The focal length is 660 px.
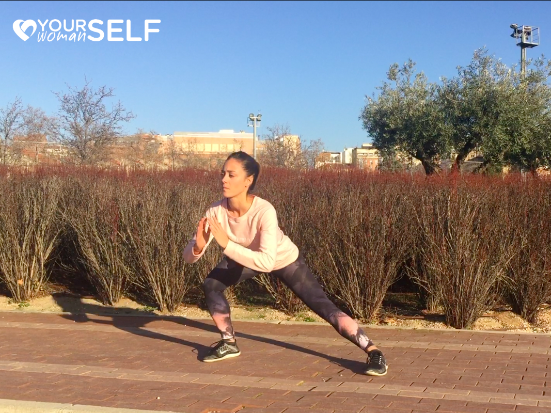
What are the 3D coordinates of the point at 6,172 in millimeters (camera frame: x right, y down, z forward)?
(-5356, -684, 13117)

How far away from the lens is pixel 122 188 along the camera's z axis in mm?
9877

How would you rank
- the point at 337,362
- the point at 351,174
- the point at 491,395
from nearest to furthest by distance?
the point at 491,395, the point at 337,362, the point at 351,174

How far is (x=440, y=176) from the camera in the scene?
38.5ft

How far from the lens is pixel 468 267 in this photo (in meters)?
7.49

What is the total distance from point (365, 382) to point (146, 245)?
4231 millimetres

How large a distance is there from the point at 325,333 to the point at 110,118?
21.4 metres

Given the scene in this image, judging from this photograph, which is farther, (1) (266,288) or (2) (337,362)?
(1) (266,288)

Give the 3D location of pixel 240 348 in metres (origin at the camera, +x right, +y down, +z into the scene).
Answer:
(-0.35, 1.41, 6.54)

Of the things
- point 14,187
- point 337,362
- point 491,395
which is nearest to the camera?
point 491,395

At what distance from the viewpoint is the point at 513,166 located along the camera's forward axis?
62.0 ft

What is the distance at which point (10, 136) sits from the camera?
28.7 meters

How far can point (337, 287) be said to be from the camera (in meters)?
8.15

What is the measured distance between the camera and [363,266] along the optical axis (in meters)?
7.94

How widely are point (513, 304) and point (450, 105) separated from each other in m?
11.5

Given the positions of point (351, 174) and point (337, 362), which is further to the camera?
point (351, 174)

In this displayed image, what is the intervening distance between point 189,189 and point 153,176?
15.7 feet

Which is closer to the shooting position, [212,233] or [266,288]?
[212,233]

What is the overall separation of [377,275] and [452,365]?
2175 mm

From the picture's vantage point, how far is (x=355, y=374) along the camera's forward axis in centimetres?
559

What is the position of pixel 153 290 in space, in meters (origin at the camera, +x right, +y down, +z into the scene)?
(-1.63, 1.12, 8.76)

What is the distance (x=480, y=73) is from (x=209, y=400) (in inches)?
623

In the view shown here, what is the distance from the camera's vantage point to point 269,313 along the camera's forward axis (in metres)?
8.48
